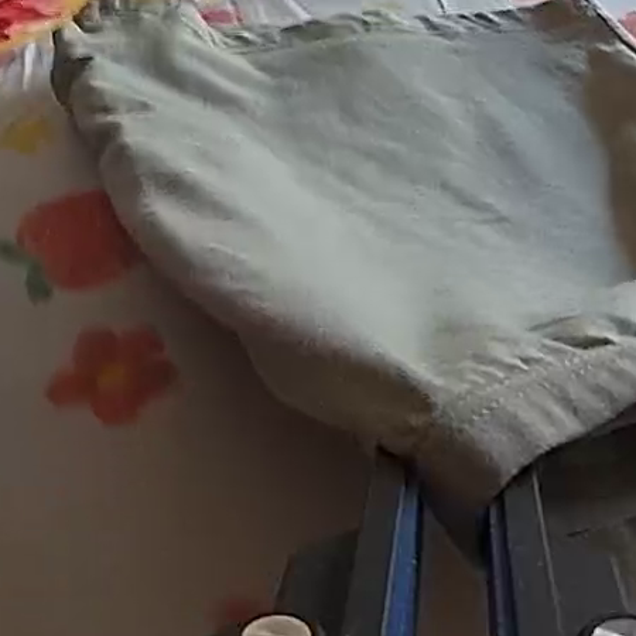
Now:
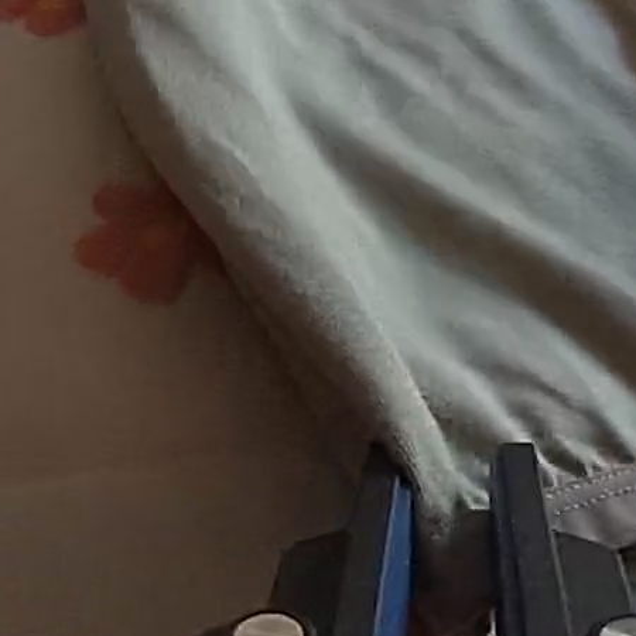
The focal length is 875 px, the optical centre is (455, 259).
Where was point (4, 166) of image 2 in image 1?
[113, 594]
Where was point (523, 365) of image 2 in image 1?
out of view
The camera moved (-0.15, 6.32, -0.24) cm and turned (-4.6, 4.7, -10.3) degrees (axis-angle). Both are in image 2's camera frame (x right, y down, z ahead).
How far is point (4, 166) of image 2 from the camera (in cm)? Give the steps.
Match in image 1: (113, 594)
Lens distortion: too large to triangulate
Estimated depth ≈ 16.9 cm
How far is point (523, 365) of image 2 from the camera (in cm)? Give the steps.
Match in image 1: out of view, so can't triangulate
Estimated depth ≈ 16.1 cm
